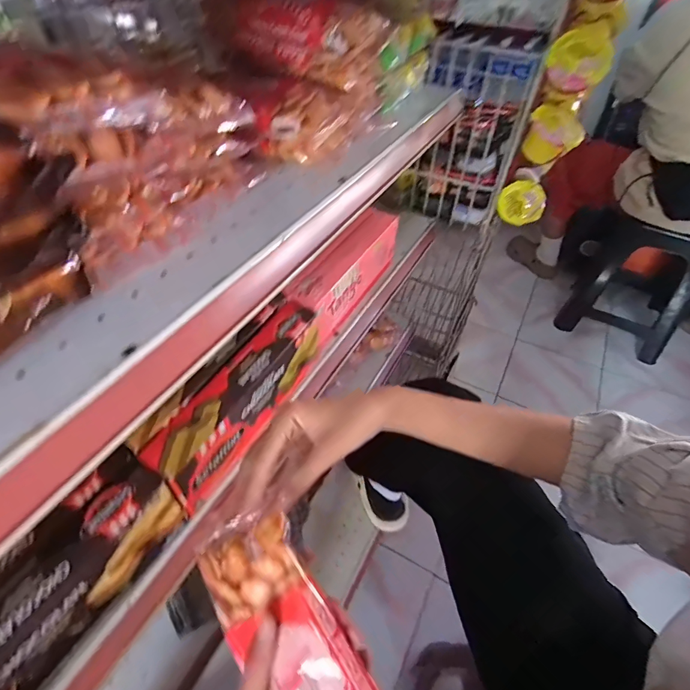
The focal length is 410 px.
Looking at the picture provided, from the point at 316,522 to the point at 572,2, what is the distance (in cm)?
94.1

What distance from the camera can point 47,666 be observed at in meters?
0.270

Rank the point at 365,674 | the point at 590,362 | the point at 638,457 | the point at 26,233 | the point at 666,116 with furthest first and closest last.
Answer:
1. the point at 590,362
2. the point at 666,116
3. the point at 638,457
4. the point at 365,674
5. the point at 26,233

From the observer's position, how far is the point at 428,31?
20.13 inches

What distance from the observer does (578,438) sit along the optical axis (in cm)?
35.3

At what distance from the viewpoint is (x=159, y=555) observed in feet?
1.097

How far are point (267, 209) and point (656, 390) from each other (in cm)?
146.8

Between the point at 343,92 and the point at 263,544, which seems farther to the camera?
the point at 343,92

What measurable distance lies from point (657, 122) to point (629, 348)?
0.679 meters

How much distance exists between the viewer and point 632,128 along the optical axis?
1.222 m

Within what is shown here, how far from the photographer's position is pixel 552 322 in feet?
4.725

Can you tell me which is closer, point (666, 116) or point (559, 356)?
point (666, 116)

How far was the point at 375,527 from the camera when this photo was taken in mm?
842

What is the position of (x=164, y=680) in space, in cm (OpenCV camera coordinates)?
(-21.4, 39.8, 48.1)

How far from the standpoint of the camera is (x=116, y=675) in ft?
1.519

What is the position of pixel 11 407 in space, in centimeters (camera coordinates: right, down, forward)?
(-16.9, 3.1, 20.5)

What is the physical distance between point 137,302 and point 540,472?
36.5 cm

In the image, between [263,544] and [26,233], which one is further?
[263,544]

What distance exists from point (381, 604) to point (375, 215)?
886mm

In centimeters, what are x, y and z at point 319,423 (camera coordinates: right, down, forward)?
(-2.1, 6.3, 32.8)

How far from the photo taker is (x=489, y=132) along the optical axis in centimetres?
61.5

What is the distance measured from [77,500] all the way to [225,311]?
0.562ft

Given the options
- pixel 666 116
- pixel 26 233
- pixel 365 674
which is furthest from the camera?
pixel 666 116
